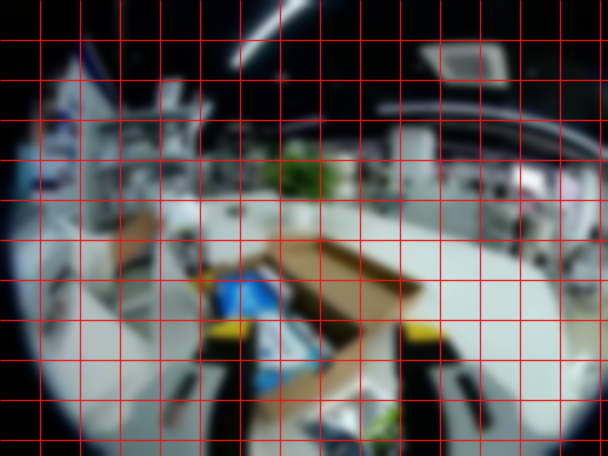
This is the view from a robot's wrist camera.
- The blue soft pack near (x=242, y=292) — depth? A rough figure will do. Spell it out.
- thirty-three centimetres
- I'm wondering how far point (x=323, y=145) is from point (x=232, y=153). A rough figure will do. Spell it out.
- two hundred fifty-eight centimetres
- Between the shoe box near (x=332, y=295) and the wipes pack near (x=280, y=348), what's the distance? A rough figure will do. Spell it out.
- twelve centimetres
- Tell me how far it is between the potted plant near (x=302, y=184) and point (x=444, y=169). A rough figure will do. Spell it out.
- five hundred twenty-nine centimetres
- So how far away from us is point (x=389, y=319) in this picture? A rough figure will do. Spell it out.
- twenty-three centimetres
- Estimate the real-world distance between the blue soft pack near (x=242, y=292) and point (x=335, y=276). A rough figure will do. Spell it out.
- eighteen centimetres
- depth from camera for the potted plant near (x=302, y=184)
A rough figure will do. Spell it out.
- eighty-four centimetres
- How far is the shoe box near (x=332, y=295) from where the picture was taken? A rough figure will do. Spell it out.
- thirty centimetres
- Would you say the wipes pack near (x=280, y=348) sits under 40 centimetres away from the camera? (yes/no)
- yes
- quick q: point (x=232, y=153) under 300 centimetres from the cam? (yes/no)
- no
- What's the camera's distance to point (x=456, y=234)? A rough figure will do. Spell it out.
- eighty-nine centimetres
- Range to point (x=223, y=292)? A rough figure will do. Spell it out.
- thirty-two centimetres
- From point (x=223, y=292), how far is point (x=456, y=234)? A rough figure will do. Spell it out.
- one hundred seven centimetres
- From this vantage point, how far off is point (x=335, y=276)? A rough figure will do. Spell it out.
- thirty-eight centimetres
